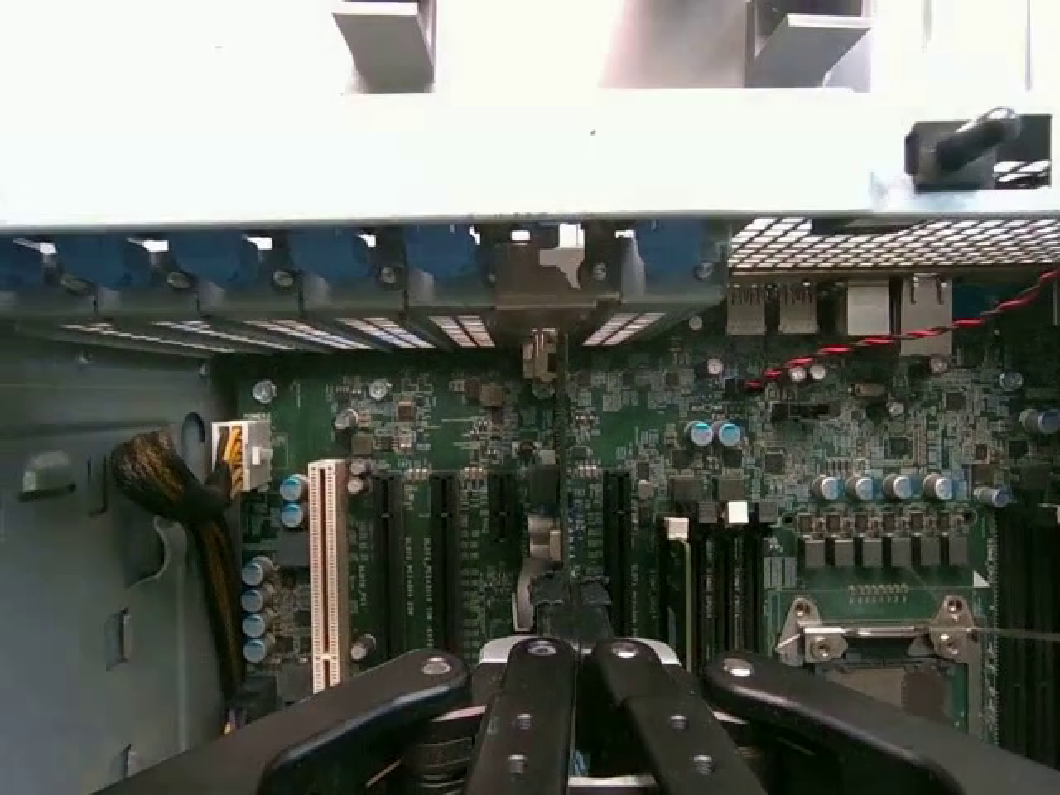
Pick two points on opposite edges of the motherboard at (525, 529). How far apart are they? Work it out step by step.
Real size ≈ 27.5 cm
Endpoints: (243, 531), (998, 527)
Apparent size = √((998 − 243)² + (531 − 527)²) = 755 px
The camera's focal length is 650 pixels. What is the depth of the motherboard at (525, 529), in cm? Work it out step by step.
Depth = focal length × real size ÷ apparent size = 650 × 27.5 ÷ 755 = 23.7 cm
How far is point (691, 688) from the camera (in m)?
0.098
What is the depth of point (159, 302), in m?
0.126
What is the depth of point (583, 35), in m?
0.249
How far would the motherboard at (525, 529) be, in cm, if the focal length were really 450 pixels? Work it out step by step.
Depth = focal length × real size ÷ apparent size = 450 × 27.5 ÷ 755 = 16.4 cm
